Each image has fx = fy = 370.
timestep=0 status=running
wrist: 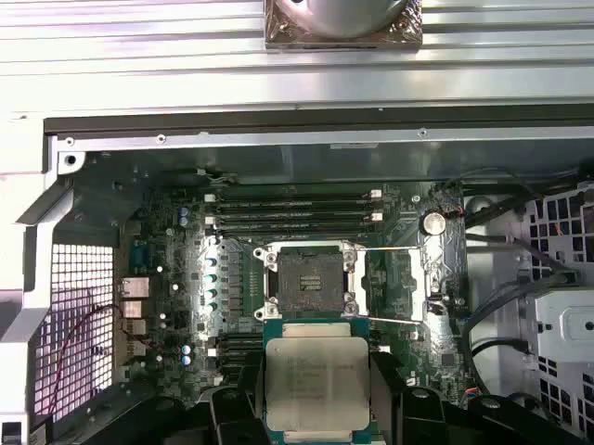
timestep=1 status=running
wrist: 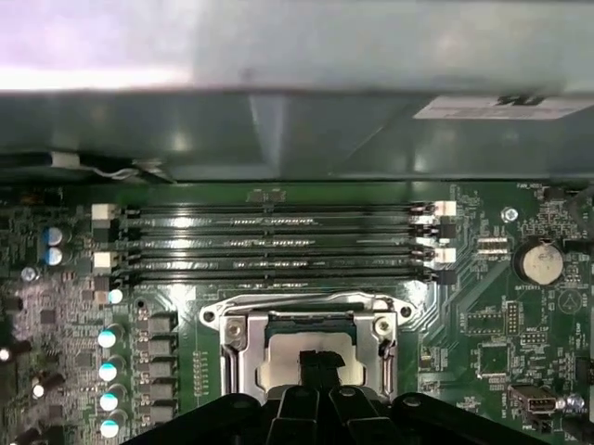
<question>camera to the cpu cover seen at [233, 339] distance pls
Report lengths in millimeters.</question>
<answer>169 mm</answer>
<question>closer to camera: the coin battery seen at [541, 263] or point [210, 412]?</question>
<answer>Point [210, 412]</answer>
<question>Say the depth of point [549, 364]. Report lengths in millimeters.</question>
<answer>183 mm</answer>
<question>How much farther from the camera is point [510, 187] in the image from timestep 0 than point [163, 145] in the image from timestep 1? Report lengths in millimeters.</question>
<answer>242 mm</answer>
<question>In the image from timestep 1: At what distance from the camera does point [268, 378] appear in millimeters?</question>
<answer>169 mm</answer>
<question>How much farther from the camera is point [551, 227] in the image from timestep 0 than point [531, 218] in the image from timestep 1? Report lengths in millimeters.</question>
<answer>132 mm</answer>
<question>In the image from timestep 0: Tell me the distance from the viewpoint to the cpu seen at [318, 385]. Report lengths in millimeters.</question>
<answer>151 mm</answer>
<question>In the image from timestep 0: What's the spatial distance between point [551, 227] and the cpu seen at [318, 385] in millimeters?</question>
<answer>272 mm</answer>
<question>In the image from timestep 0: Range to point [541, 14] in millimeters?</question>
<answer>208 mm</answer>
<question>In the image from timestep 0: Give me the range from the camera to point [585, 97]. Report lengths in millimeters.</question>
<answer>196 mm</answer>
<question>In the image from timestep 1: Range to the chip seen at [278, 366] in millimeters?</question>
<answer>169 mm</answer>
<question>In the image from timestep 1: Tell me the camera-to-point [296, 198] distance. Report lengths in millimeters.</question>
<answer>173 mm</answer>
